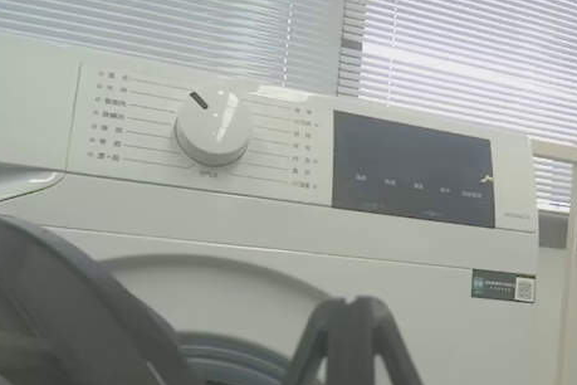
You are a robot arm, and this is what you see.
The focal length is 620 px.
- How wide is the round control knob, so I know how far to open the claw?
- 5.1 cm
